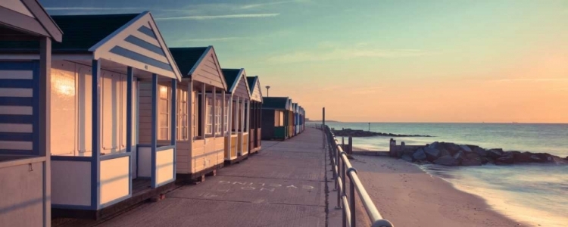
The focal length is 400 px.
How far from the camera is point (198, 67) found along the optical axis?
9.02 metres

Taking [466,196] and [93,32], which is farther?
[466,196]

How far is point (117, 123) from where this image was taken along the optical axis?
743cm

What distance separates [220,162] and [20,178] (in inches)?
294

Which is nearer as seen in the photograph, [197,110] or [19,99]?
[19,99]

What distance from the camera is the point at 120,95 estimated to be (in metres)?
7.44

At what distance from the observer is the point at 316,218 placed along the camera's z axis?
643 centimetres

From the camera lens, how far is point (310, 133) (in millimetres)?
44906

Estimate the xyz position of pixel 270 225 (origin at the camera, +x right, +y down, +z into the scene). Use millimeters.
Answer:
(-199, 1681, 5996)

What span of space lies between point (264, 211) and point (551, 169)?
25.9 meters

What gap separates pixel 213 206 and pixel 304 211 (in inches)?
64.3

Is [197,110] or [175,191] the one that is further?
[197,110]

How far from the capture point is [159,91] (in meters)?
9.19

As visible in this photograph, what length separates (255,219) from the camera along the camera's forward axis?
20.8ft

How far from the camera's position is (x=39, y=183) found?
4.25 m

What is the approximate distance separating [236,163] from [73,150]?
751 cm

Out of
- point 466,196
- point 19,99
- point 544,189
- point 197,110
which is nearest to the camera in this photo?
point 19,99

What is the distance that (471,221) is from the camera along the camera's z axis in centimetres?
1010

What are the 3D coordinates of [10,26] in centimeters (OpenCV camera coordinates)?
(-261, -83, 380)

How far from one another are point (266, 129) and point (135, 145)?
68.5 ft

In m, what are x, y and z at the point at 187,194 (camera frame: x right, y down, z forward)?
(-1.98, 1.65, 8.16)

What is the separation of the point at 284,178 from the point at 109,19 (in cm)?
593

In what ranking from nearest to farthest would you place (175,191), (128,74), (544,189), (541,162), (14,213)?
(14,213) → (128,74) → (175,191) → (544,189) → (541,162)
